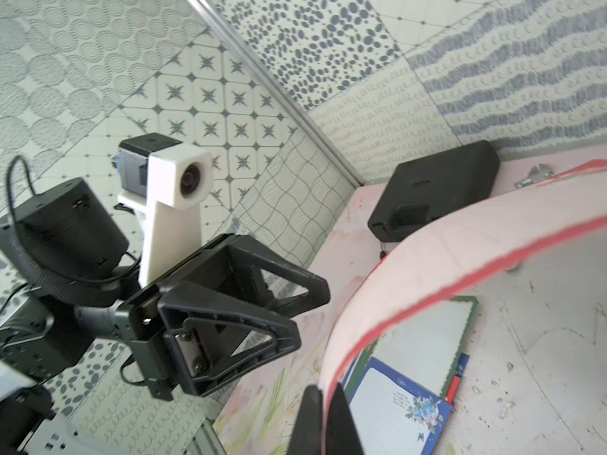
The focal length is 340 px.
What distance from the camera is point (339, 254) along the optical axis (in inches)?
34.52

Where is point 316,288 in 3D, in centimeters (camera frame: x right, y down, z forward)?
(0.9, 3.6, 22.4)

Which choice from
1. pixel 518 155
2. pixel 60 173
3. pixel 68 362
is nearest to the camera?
pixel 68 362

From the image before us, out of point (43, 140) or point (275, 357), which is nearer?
point (275, 357)

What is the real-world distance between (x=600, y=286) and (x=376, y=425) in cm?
33.7

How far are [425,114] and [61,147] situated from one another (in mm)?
761

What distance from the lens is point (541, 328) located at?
41.8 cm

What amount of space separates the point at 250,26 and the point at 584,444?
91.8cm

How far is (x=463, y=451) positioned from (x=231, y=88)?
0.852 meters

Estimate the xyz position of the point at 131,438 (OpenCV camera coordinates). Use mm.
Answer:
(-370, 425, 779)

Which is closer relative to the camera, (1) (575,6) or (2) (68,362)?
(2) (68,362)

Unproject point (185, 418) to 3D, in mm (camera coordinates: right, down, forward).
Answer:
(-273, 414, 833)

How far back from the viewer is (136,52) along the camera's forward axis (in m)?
0.781

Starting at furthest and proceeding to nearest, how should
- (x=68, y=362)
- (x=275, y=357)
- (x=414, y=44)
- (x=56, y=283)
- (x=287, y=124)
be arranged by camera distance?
1. (x=287, y=124)
2. (x=414, y=44)
3. (x=68, y=362)
4. (x=56, y=283)
5. (x=275, y=357)

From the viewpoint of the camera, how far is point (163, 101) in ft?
2.654

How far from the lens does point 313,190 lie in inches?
39.93

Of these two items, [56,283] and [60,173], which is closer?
[56,283]

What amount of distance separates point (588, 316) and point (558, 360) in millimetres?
60

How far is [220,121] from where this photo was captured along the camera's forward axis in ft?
2.874

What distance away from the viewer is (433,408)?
1.469ft

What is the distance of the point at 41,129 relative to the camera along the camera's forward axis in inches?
27.35

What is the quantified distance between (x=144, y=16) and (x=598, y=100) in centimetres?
92.0

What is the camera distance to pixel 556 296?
0.427 meters
